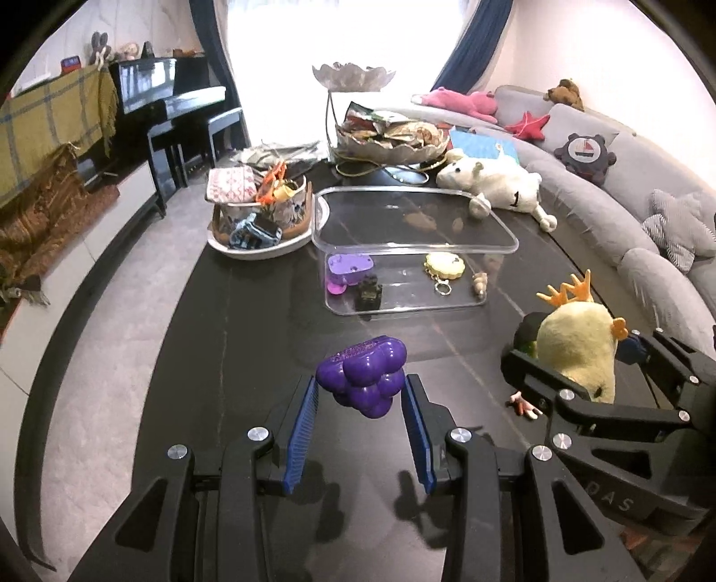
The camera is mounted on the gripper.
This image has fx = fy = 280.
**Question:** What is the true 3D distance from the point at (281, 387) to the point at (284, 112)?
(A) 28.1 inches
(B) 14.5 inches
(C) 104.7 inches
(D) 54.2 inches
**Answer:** (C)

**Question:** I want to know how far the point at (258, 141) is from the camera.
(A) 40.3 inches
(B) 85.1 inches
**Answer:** (B)

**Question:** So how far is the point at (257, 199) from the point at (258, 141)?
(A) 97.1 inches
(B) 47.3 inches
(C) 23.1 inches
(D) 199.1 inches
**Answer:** (A)

